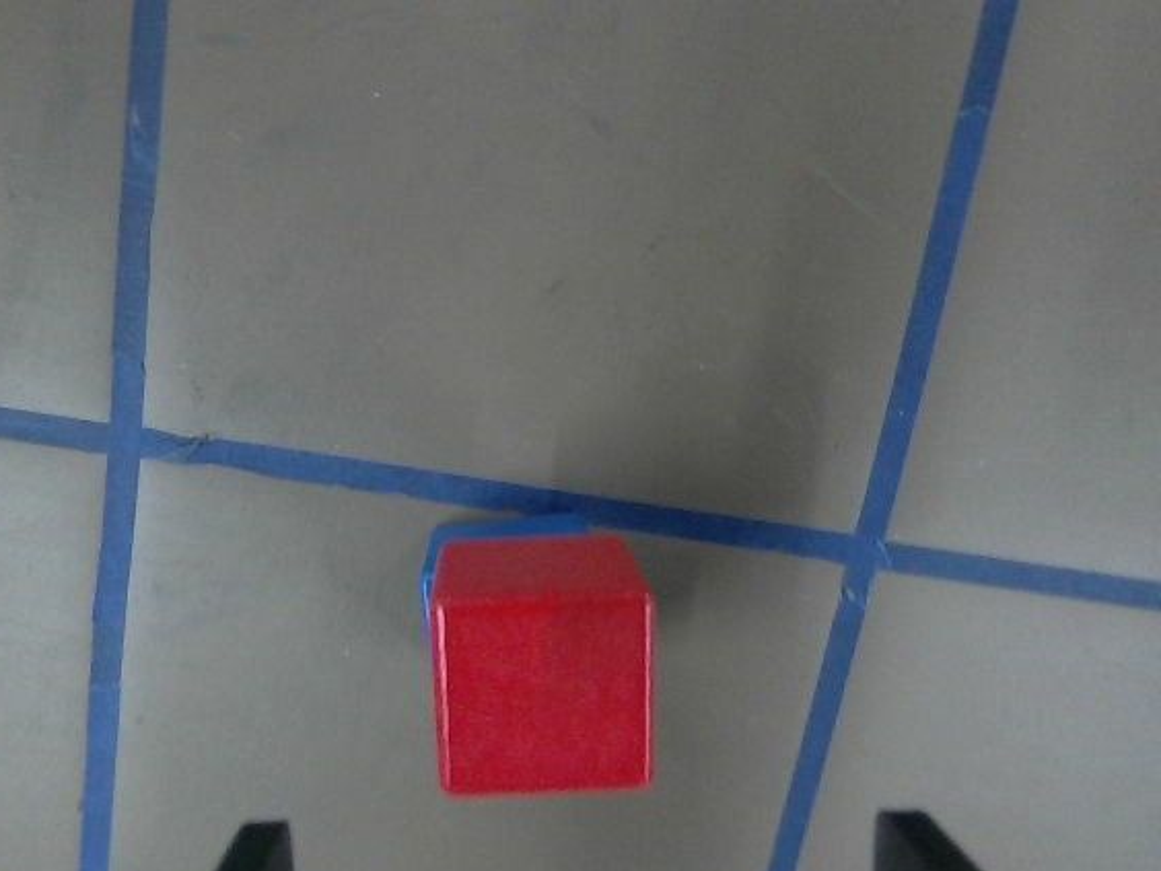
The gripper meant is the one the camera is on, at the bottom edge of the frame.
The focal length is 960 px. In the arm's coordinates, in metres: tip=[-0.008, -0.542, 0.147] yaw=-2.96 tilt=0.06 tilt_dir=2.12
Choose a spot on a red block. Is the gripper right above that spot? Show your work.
Red block: at (540, 622)
Going straight down, the gripper lands at: (554, 713)
Offset right in the image ≈ -0.003 m
Offset up in the image ≈ 0.021 m
Image right, in the arm's axes = (cos(yaw), sin(yaw)) = (cos(-2.96), sin(-2.96)) = (-0.984, -0.181)
Image up, in the arm's axes = (-sin(yaw), cos(yaw)) = (0.181, -0.984)
Move = offset right * image right + offset up * image up = -0.003 * (-0.984, -0.181) + 0.021 * (0.181, -0.984) = (0.007, -0.020) m
New position = tip + move = (-0.008, -0.542) + (0.007, -0.020) = (-0.001, -0.562) m
Length of the move = sqrt(0.007^2 + (-0.020)^2) = 0.021 m
Lined up (within 0.02 m)? 0.021 >= 0.02, so no
